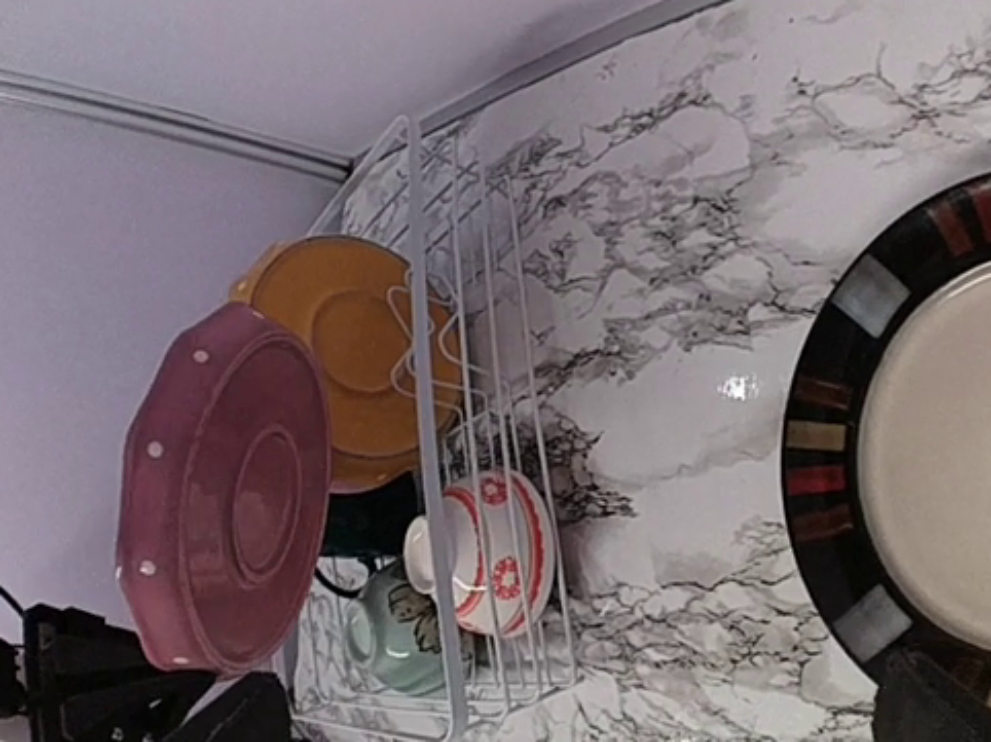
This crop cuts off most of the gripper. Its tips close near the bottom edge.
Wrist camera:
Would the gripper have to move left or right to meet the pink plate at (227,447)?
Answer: Left for the pink plate at (227,447).
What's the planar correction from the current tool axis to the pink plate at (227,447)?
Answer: Go 15.1 cm to the left and 7.1 cm down.
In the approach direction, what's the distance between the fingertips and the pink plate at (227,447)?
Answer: Around 17.2 cm to go.
